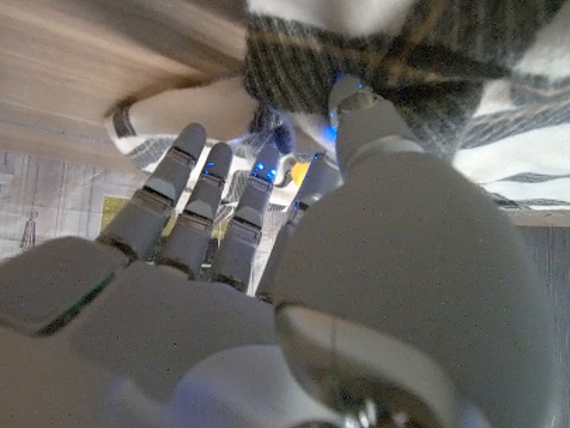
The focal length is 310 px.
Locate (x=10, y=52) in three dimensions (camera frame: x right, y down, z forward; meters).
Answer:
(-0.168, -0.091, 0.172)

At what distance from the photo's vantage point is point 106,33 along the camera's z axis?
146 mm

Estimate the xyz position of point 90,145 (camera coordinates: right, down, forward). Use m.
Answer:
(-0.264, -0.085, 0.395)

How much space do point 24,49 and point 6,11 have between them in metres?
0.04

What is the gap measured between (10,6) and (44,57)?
0.05 meters

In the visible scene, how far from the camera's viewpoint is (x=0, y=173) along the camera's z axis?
0.51m

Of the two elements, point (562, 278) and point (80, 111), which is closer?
point (80, 111)

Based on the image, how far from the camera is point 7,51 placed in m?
0.17

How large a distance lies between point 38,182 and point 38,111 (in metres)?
0.35

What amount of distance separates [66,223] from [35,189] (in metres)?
0.08

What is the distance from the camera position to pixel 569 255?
1.59 m

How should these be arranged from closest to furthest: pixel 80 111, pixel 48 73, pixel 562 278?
pixel 48 73 → pixel 80 111 → pixel 562 278

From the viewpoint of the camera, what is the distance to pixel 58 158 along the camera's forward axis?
52.9 cm

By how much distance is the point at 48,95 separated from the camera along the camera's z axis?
23.4cm

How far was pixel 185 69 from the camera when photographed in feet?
0.56

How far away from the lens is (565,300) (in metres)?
1.61

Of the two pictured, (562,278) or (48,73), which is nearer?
(48,73)

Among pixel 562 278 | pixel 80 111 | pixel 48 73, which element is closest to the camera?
pixel 48 73

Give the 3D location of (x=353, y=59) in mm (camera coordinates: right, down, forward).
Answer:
(28, -60, 134)

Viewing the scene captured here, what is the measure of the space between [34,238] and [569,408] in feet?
7.32

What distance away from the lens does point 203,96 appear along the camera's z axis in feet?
0.57

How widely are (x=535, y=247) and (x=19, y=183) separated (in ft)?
6.74
